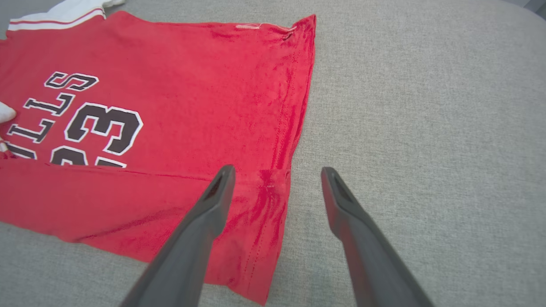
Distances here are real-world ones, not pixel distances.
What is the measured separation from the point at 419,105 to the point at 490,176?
80 millimetres

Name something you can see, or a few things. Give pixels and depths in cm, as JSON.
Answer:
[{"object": "hem", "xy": [278, 187], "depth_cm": 17.1}]

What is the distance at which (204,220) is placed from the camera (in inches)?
2.90

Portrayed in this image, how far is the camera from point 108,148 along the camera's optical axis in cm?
19.5

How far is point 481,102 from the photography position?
19.7cm

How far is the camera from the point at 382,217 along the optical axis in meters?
0.163

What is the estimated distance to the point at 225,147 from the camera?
0.188 m

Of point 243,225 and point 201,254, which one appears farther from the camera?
point 243,225

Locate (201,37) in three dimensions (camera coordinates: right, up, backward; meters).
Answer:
(-0.081, 0.131, -0.241)

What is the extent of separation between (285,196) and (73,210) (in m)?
0.178

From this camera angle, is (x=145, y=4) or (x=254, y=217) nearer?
(x=254, y=217)

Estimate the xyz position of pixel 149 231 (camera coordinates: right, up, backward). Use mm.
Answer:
(-97, -61, -168)

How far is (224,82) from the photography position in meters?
0.213

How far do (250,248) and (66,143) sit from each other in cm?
20.4

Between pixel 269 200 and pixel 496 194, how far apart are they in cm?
17.9

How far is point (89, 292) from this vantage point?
6.38 inches

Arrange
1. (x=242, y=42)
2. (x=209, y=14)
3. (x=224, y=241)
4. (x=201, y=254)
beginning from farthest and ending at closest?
(x=209, y=14) → (x=242, y=42) → (x=224, y=241) → (x=201, y=254)

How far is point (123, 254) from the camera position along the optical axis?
164mm
